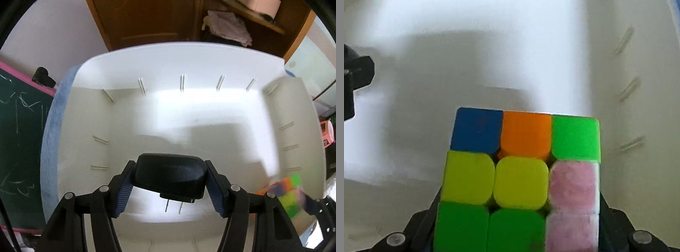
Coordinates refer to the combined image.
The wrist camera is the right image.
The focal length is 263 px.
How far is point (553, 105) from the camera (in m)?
0.181
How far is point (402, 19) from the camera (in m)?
0.212
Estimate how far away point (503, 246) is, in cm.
7.5
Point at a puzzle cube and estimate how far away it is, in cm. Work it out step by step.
Pixel: (520, 186)
Edges: (494, 181), (548, 185)
Size in pixels = √((548 - 494)² + (185 - 181)²) = 54 px
True size ≈ 1.7 cm
Depth = focal length · true size / size in pixels = 263 · 1.7 / 54 = 8.3 cm
